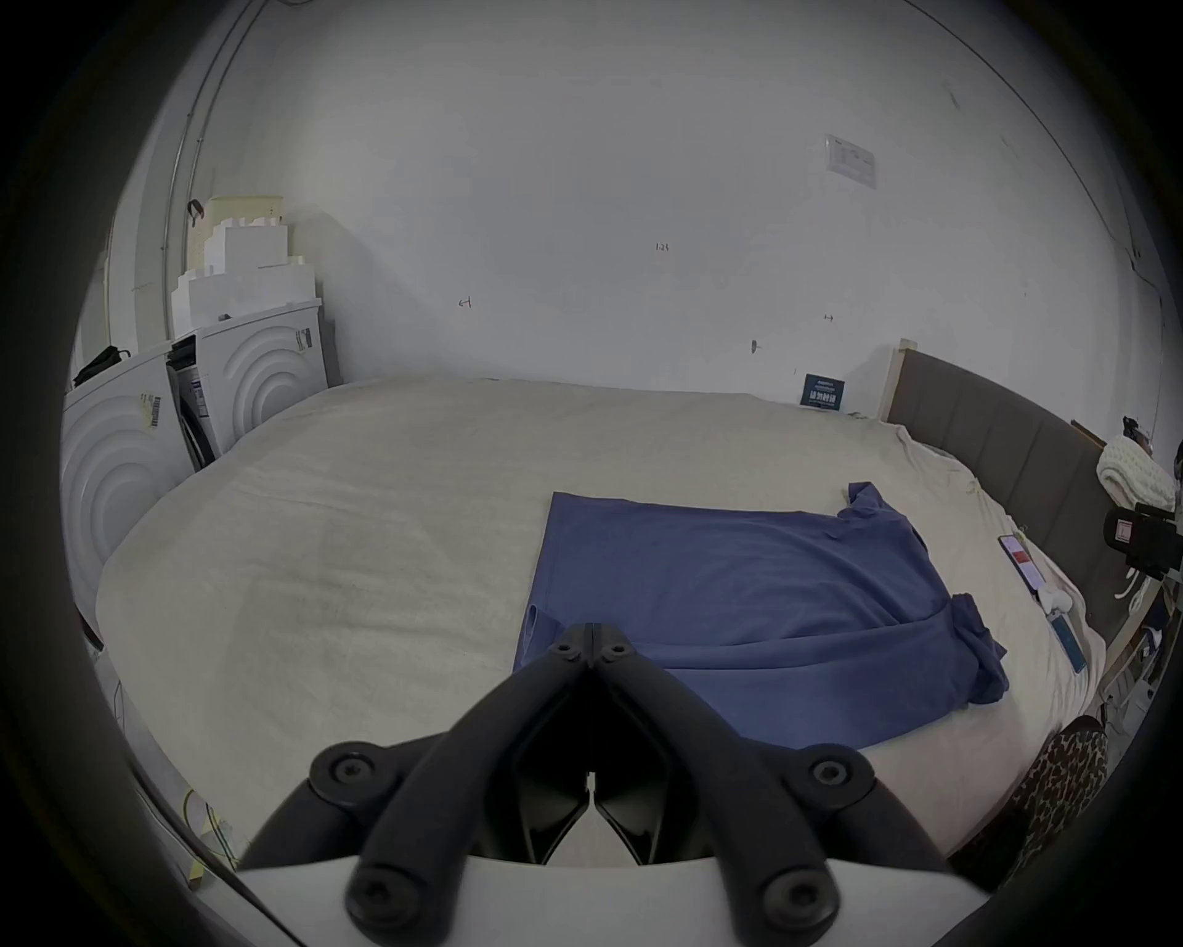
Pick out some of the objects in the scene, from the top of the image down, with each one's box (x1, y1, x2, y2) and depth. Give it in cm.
dark blue card: [800, 374, 844, 411]; 107.7 cm
blue shirt: [515, 483, 1009, 748]; 30.0 cm

